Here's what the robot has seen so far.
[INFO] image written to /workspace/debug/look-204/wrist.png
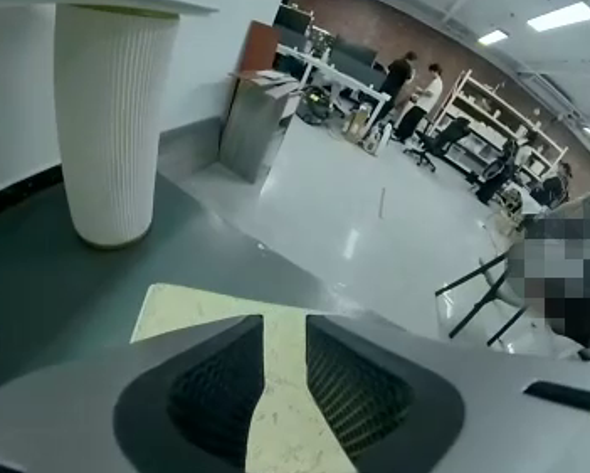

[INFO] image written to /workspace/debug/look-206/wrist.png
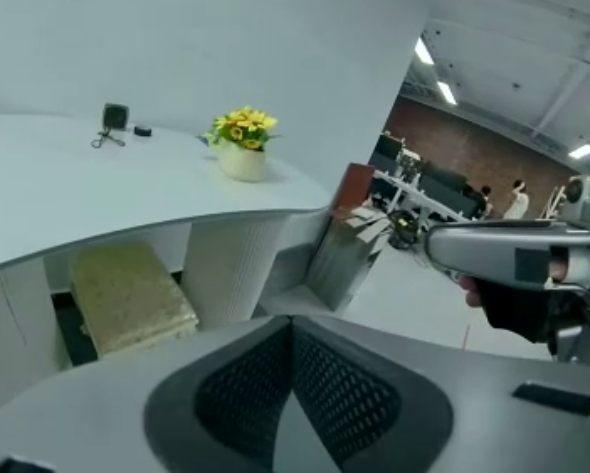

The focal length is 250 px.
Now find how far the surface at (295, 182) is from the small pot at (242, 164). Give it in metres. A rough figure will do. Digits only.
0.2
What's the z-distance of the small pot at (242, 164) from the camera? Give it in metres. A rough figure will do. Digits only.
0.6
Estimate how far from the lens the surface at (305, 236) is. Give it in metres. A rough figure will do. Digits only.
1.8
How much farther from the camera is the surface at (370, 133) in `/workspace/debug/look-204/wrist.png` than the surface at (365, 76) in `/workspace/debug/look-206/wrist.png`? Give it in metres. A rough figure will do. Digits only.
2.0
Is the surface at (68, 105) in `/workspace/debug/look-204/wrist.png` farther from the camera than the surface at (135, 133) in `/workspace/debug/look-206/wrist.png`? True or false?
false
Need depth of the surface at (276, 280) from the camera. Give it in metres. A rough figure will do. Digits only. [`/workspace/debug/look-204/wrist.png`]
0.9
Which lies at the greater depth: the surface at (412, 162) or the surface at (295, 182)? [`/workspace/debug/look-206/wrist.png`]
surface at (412, 162)
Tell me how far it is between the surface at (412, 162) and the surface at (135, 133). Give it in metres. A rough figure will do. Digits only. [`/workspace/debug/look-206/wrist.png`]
3.8
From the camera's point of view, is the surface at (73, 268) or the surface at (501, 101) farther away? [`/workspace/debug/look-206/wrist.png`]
surface at (501, 101)
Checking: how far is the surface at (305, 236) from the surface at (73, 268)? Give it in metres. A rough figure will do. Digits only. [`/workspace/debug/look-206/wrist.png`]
1.4
